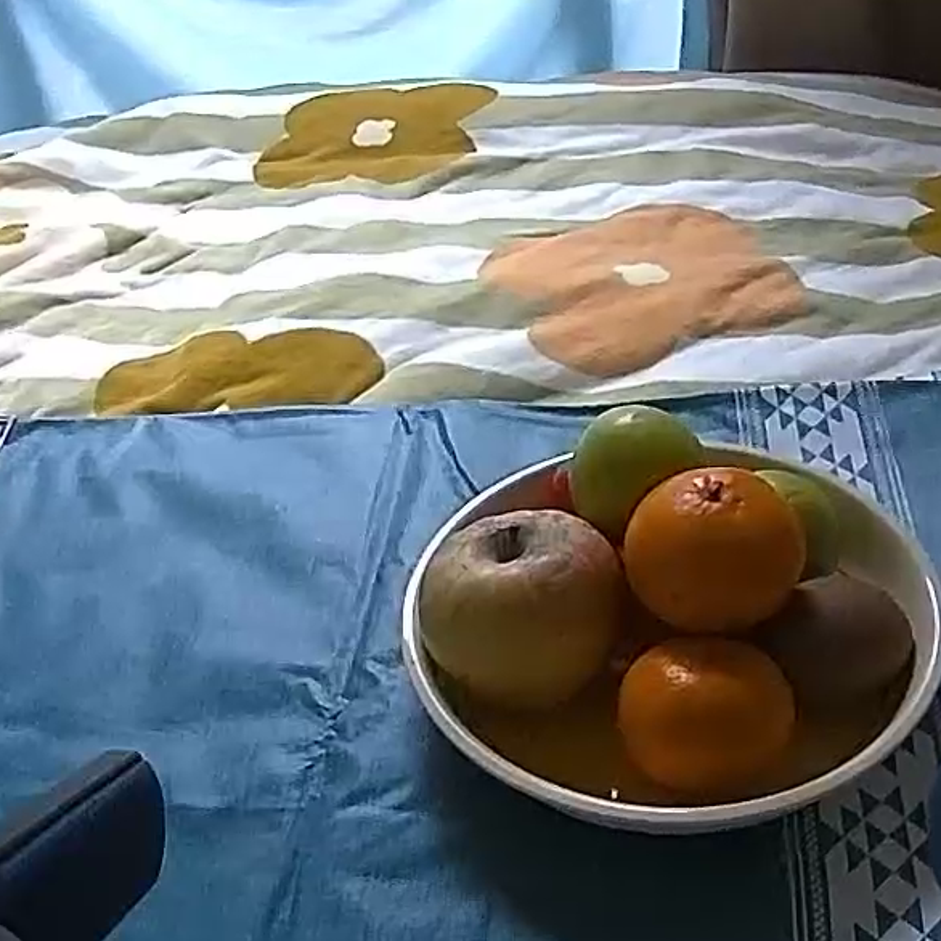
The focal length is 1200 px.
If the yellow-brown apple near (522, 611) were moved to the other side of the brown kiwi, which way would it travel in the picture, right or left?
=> Right.
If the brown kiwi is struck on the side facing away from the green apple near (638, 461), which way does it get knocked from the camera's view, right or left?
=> Left.
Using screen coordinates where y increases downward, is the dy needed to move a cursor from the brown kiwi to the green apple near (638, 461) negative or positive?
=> Negative.
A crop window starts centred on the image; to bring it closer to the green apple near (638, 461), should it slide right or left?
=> Right.
